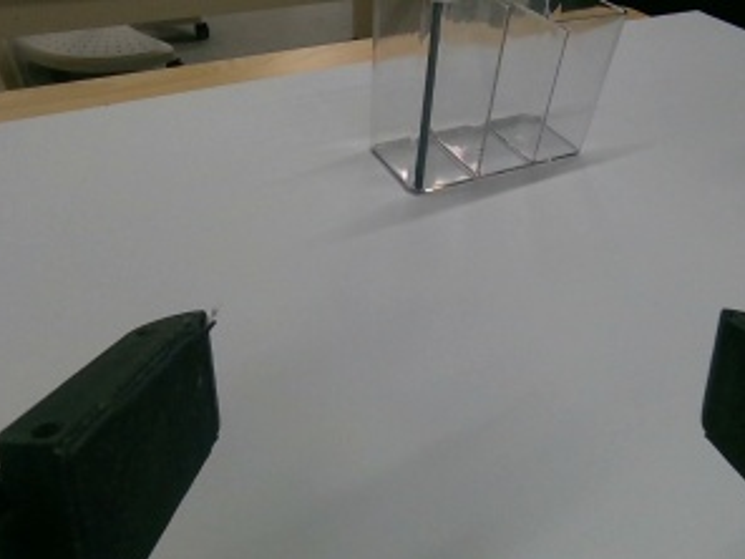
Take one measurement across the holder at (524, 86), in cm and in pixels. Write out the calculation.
True span ≈ 13.3 cm
Edges: (371, 96), (597, 96)
Span in pixels = 597 − 371 = 226 px
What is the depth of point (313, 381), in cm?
21.0
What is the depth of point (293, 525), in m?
0.17
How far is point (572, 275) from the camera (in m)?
0.27
